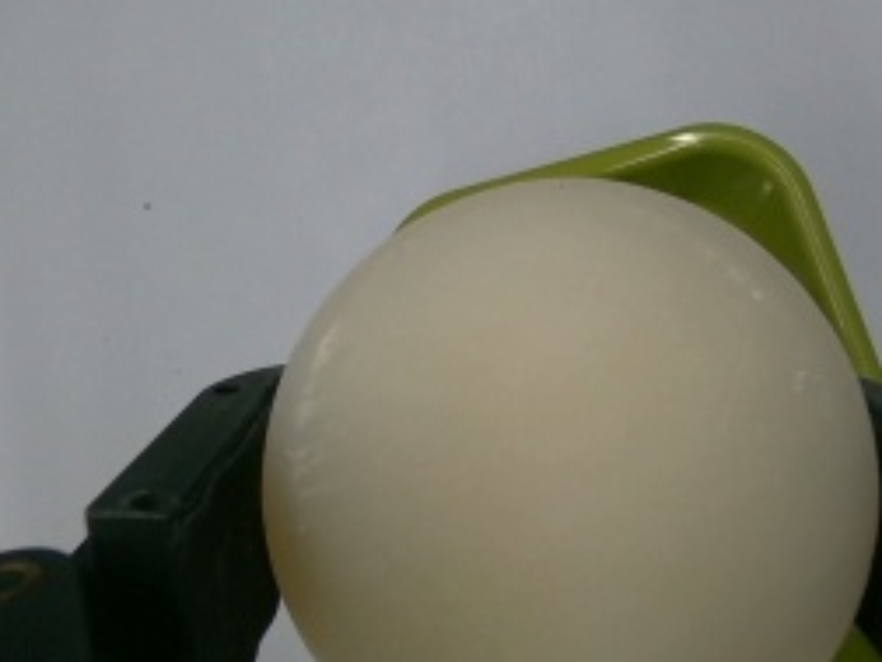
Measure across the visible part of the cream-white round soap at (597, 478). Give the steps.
Actual size ≈ 6.2 cm
Endpoints: (267, 478), (873, 478)
Size in pixels = 873 − 267 = 606 px
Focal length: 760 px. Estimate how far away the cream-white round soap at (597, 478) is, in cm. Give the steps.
Depth = focal length × actual size / size in pixels = 760 × 6.2 / 606 = 7.8 cm
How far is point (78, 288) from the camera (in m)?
0.200
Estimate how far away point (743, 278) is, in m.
0.076
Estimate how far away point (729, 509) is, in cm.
7.2
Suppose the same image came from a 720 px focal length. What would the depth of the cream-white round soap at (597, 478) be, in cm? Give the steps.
Depth = focal length × actual size / size in pixels = 720 × 6.2 / 606 = 7.4 cm
